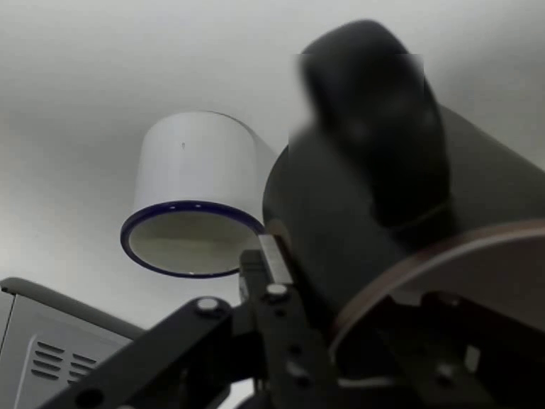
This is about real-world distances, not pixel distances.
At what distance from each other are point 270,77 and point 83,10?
0.110 meters

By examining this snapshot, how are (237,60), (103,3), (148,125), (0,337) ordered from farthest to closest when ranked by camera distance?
(0,337), (148,125), (237,60), (103,3)

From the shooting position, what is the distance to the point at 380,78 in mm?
123

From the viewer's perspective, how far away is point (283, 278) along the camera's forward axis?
139 mm

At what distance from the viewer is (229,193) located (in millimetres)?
283

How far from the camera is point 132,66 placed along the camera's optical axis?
29.0 centimetres

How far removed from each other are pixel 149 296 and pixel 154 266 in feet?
0.715

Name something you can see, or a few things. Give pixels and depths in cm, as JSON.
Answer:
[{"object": "white cup", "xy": [199, 159], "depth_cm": 29.4}, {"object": "mug", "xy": [499, 173], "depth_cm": 14.3}]

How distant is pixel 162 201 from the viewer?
0.275 meters

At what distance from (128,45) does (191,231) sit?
110 millimetres

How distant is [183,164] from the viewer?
0.958ft

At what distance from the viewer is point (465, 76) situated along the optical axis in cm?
31.3

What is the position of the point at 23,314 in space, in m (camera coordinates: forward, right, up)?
(0.477, -0.245, -0.109)

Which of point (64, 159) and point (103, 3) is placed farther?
point (64, 159)

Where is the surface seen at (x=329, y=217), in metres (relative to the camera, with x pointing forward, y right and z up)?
(0.148, 0.015, -0.004)

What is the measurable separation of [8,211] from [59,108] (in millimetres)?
135

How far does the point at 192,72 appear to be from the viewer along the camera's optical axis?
11.65 inches

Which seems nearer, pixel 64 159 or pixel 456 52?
pixel 456 52
